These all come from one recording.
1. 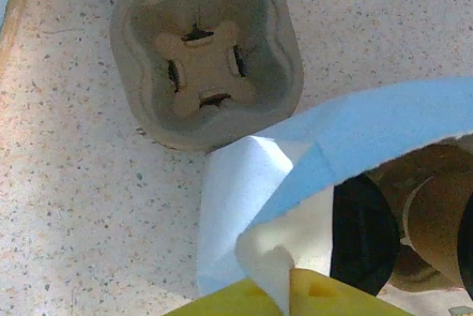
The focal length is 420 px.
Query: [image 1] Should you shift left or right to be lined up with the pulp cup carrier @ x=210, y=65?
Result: left
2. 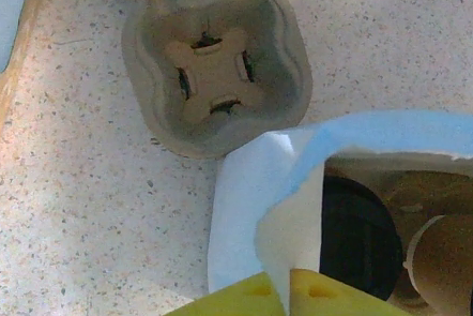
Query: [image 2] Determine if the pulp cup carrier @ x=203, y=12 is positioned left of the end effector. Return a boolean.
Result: True
